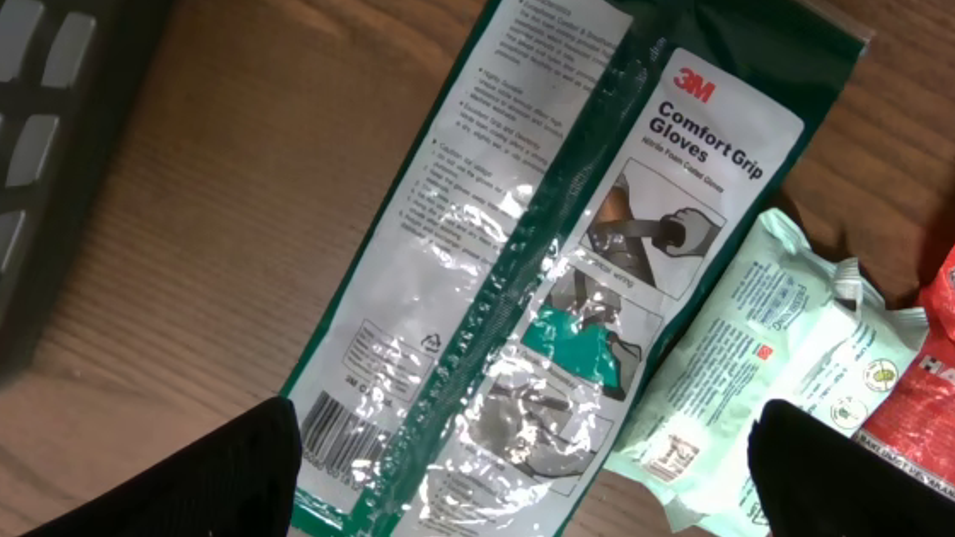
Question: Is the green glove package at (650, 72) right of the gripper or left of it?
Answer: Right

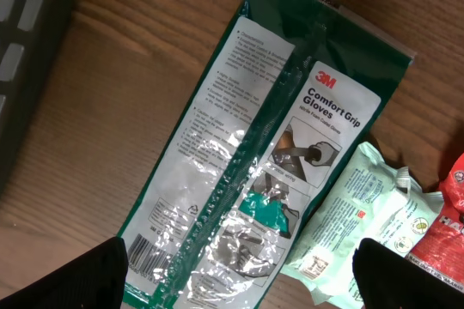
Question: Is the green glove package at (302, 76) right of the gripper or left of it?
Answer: Right

